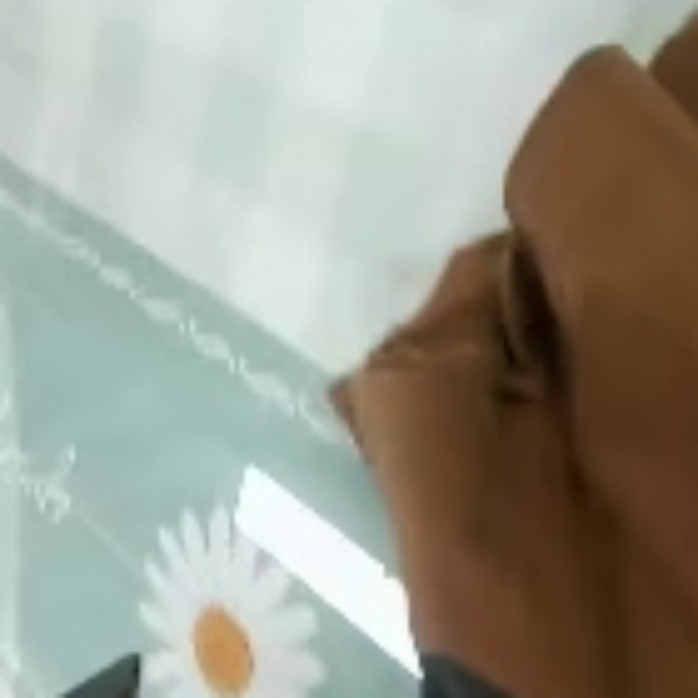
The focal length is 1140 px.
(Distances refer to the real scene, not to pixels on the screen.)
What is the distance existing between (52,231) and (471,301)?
262 mm

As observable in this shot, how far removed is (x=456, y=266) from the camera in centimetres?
32.1

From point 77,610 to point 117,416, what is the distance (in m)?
0.11

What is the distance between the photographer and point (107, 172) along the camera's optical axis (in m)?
0.47

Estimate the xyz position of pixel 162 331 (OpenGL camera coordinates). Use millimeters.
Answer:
(-74, 7, -452)

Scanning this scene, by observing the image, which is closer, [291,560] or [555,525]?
[555,525]

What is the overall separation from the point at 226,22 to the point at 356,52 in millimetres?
67

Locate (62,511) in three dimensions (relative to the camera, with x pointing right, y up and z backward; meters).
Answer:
(-0.135, -0.076, -0.528)

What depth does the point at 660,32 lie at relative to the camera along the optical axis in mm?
287

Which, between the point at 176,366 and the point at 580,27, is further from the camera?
the point at 176,366

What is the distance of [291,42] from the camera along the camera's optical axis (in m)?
0.38

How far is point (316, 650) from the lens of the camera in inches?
15.79

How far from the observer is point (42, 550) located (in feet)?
1.79

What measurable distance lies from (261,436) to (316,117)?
11.3cm

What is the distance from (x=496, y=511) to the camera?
0.29 meters

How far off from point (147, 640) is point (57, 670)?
92mm

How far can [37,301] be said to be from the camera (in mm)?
525

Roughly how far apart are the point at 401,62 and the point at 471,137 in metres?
0.04

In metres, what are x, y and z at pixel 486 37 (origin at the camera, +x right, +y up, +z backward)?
(0.037, 0.084, -0.323)

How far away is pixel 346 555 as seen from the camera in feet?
1.26

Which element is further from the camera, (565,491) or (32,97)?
(32,97)
